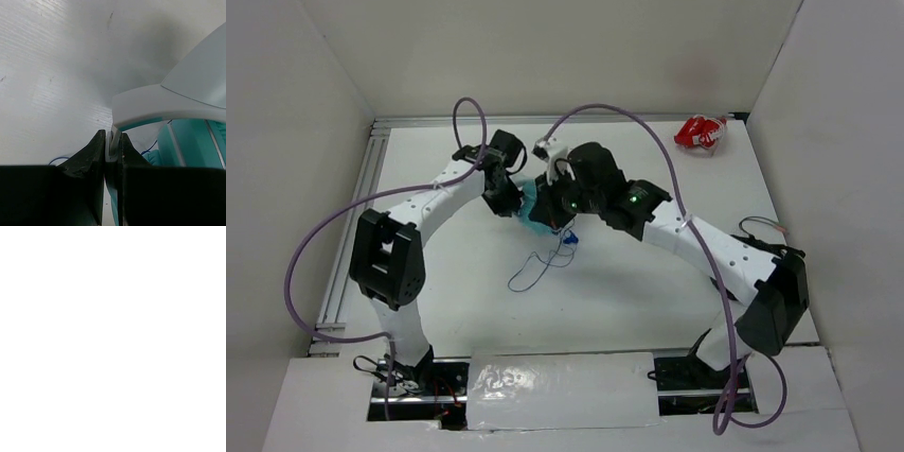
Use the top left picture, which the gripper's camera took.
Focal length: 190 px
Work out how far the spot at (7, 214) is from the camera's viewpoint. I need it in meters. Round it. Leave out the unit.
0.03
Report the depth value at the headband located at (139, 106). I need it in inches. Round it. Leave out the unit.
4
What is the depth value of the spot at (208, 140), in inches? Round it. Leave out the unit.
4
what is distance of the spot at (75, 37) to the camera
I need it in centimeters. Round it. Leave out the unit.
20
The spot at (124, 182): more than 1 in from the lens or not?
Yes.
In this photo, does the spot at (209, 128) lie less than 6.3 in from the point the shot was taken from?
Yes.
